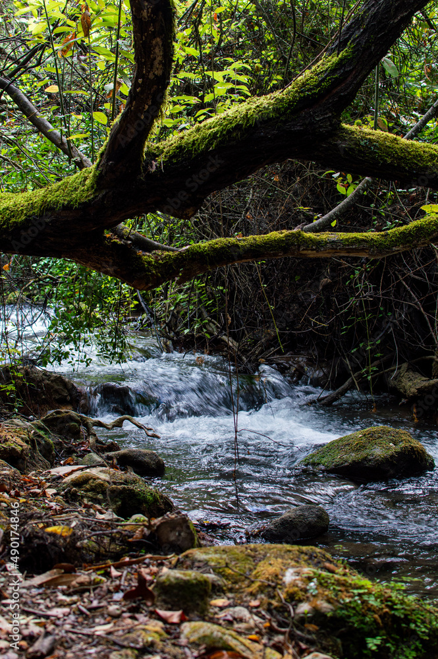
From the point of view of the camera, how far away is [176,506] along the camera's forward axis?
4133 millimetres

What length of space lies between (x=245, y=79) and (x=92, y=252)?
2252 millimetres

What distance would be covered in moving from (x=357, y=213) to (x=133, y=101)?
585cm

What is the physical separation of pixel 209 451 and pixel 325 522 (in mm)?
2333

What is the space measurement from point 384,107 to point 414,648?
23.8 ft

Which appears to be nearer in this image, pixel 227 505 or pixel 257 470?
pixel 227 505

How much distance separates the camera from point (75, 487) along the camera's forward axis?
3365 millimetres

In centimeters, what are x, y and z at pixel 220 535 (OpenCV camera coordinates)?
(1, 165, 363)

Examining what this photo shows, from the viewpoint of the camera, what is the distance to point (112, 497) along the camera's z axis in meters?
3.31

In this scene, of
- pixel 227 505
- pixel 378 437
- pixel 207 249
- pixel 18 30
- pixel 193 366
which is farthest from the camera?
pixel 193 366

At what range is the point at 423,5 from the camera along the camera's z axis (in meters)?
2.49

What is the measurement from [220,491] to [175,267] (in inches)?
98.2

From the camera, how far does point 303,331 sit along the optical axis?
27.3 ft

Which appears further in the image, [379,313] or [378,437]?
[379,313]

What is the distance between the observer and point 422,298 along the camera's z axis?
7027 mm

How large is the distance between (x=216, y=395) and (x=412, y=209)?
440 cm

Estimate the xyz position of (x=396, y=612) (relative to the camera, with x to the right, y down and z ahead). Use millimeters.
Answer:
(839, 1339, 2137)

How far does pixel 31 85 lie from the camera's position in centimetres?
627

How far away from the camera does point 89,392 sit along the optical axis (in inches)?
288

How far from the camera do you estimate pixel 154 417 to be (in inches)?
287

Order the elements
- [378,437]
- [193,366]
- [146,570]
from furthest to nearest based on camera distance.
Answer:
[193,366] → [378,437] → [146,570]

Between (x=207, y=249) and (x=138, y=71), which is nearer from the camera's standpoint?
(x=138, y=71)

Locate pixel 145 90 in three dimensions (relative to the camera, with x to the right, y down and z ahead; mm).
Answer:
(-396, -1294, 2447)
